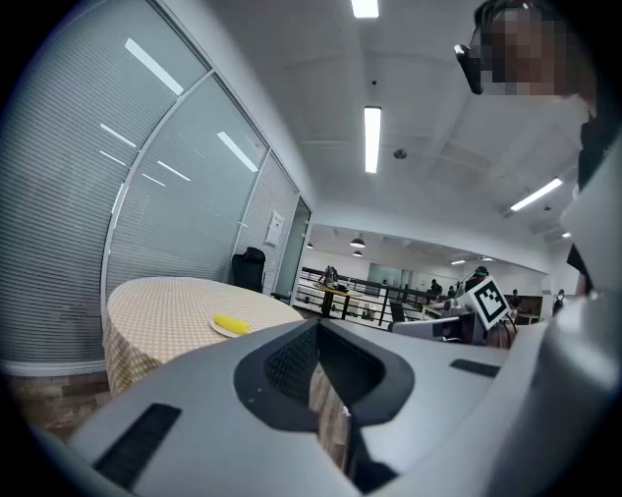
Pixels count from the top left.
The photo places the surface at <426, 256> at a depth of 3.73 m.
Ranking the surface at <370, 210> and the surface at <218, 203> by depth, the farther comes out as the surface at <370, 210>.
Given the surface at <239, 122> and the surface at <354, 135>, the farther one from the lens is the surface at <354, 135>.
The surface at <195, 279> sits 0.94 m from the camera.
As the crow flies, the surface at <370, 210> to the surface at <354, 135> is 1.60 m.
From the lens, the surface at <382, 172> is about 2.65 m away.
The surface at <218, 203> lies at a distance from the surface at <239, 122> of about 0.84 m.
